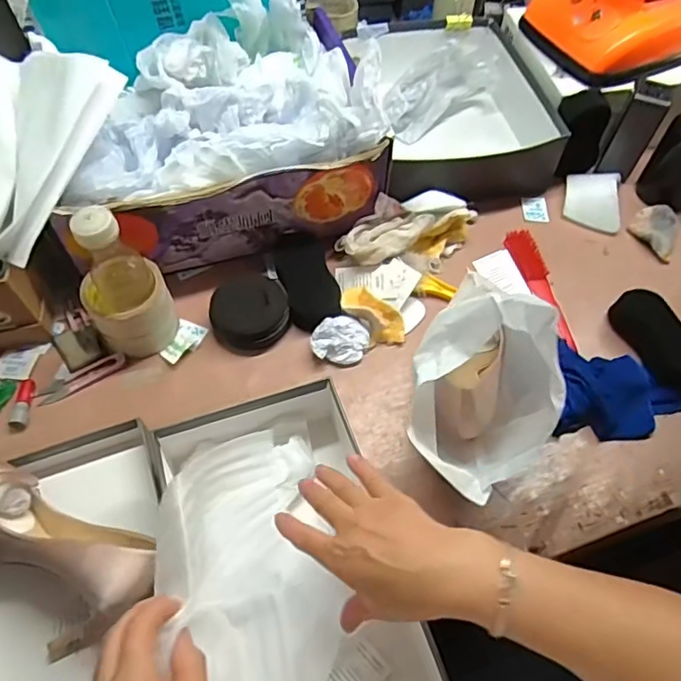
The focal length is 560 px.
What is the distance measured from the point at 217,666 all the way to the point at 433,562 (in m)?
0.166

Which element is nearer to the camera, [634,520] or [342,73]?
[634,520]

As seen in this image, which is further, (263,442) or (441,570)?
(263,442)

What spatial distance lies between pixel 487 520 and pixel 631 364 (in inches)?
9.95

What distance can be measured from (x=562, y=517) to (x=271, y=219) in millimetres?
462

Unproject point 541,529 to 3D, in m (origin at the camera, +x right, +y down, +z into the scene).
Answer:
(0.200, 0.188, 0.556)

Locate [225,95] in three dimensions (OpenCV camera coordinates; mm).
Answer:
(-133, -283, 646)

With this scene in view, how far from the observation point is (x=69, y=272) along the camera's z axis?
2.182 feet

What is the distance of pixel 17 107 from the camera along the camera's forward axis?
64.2cm

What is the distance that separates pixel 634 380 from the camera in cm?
62.7

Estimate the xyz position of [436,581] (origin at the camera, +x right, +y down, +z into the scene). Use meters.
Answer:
(0.061, 0.154, 0.356)

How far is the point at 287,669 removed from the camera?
396mm

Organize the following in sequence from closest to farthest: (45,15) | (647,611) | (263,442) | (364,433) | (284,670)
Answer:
(647,611), (284,670), (263,442), (364,433), (45,15)

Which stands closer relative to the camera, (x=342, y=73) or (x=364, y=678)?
(x=364, y=678)

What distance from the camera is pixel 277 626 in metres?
0.409

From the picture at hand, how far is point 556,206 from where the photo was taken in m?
0.785

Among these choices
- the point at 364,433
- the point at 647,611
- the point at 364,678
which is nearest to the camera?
the point at 647,611

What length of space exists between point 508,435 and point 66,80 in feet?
1.891

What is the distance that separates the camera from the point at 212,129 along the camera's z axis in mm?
669

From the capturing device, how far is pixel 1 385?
630 mm

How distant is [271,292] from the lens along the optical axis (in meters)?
0.664

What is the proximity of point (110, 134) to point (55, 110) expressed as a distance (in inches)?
4.01

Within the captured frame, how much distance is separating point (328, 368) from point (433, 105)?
1.493 ft
